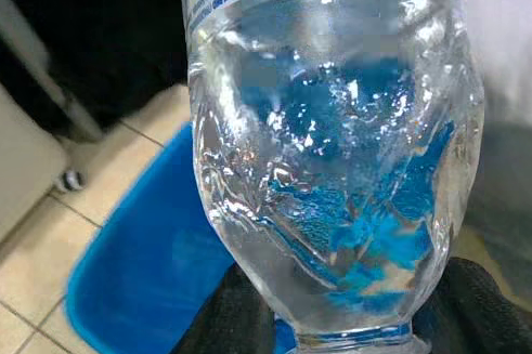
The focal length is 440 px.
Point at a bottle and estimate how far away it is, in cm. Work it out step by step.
Position in the image: (332, 168)
Endpoints: (210, 223), (466, 205)
Size in pixels = sqrt((466 - 210)^2 + (223 - 205)^2) = 257 px
Actual size: about 4.7 cm
Distance = focal length * actual size / size in pixels = 440 * 4.7 / 257 = 8.0 cm
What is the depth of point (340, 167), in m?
0.073
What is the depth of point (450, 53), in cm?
7.7
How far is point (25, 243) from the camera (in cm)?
82.7
